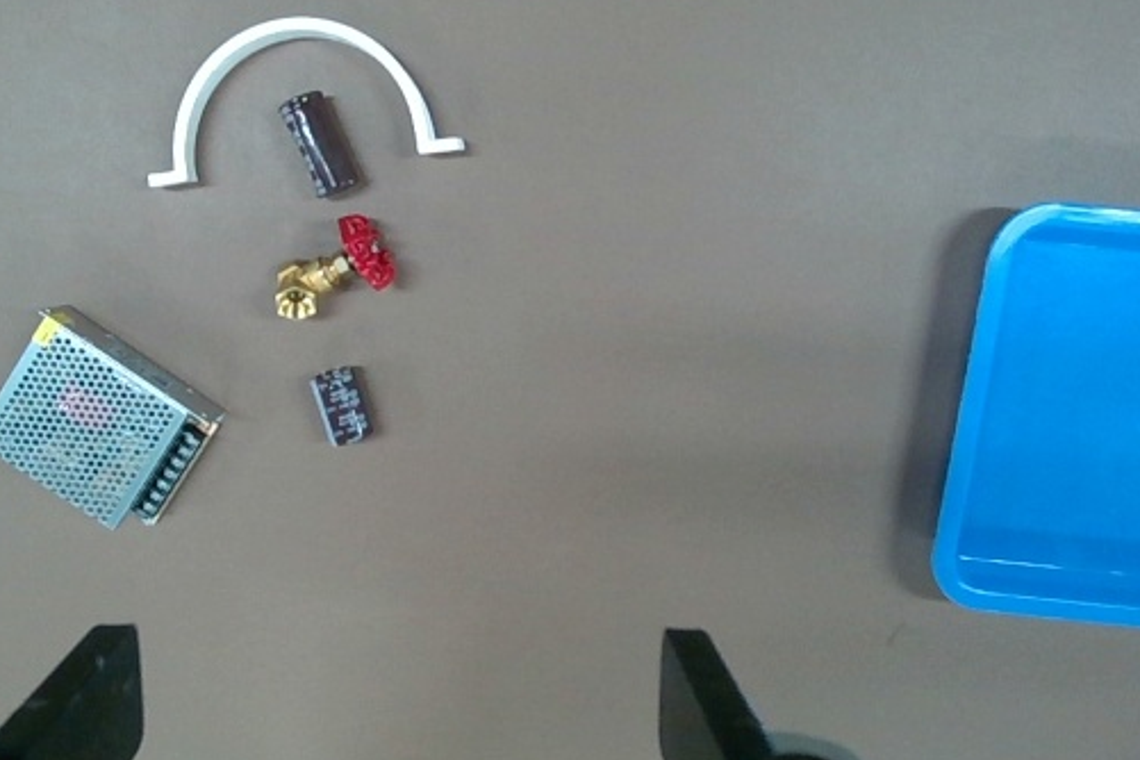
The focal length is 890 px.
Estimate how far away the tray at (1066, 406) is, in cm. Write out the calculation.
True size ≈ 26.7 cm
Opposite edges: (1053, 205), (1053, 617)
Apparent size = 617 - 205 = 412 px
Distance = focal length × true size / apparent size = 890 × 26.7 / 412 = 57.7 cm
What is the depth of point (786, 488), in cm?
59.5
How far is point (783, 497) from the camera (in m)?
0.596
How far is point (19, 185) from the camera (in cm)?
58.1
